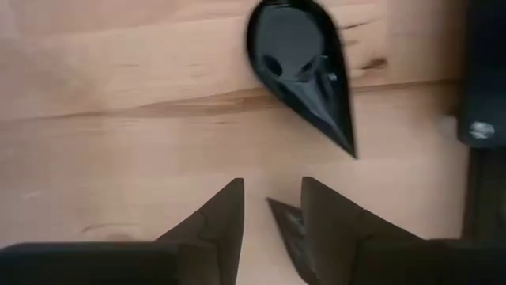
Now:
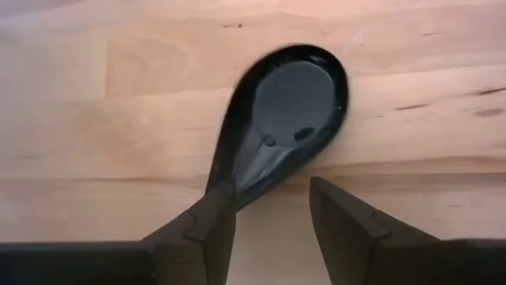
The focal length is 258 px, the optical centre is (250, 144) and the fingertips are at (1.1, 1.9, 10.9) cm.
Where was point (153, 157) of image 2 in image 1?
[91, 93]
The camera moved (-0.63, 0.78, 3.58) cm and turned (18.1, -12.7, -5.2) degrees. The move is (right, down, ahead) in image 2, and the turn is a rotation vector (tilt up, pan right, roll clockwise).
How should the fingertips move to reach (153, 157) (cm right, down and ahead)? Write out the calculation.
In image 1: (91, 93)
Lens distortion: small, but the parallax is too slight for a reliable depth
Depth ≈ 14.2 cm
Right of the camera = (x - centre x) · depth / focal length = (153 - 250) · 14.2 / 258 = -5.3 cm
Down from the camera = (y - centre y) · depth / focal length = (157 - 144) · 14.2 / 258 = 0.7 cm
Offset = (right, down, depth) - fingertips = (-5.3, 0.7, 14.2) - (1.1, 1.9, 10.9) = (-6.4, -1.2, 3.3) cm
Is that point where the fingertips would close? no
